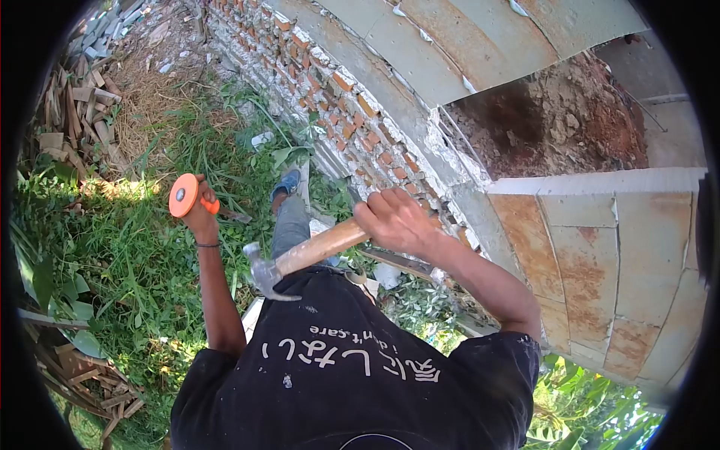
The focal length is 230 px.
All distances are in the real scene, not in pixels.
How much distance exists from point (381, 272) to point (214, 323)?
1.364 metres

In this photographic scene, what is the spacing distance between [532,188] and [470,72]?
29.7 cm

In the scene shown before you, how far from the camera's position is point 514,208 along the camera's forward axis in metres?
0.495

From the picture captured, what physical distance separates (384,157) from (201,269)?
0.653 meters

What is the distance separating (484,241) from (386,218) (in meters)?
0.557

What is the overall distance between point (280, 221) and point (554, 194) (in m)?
0.731

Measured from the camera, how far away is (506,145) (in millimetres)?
884

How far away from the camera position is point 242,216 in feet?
1.531

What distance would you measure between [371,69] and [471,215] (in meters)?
0.523

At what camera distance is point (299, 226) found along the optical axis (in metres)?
0.677

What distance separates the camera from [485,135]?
921mm

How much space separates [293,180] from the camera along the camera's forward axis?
1.242 m

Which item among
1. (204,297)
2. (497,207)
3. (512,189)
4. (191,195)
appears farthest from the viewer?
(497,207)

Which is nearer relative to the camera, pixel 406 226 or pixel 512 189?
pixel 406 226

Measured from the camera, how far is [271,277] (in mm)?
277

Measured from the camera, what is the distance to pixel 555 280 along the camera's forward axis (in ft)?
1.650

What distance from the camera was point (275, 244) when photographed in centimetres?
60.8

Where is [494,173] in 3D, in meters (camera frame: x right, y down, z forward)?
(0.570, -0.250, 0.863)

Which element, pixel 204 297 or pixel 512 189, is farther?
pixel 512 189

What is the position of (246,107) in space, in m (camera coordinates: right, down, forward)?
(-0.746, -0.788, 1.179)

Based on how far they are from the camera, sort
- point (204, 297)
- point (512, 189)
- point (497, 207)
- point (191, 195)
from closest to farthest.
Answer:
point (191, 195) < point (204, 297) < point (512, 189) < point (497, 207)

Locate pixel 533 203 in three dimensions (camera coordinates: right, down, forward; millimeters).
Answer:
(398, -65, 430)

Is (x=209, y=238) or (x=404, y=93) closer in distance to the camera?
(x=209, y=238)
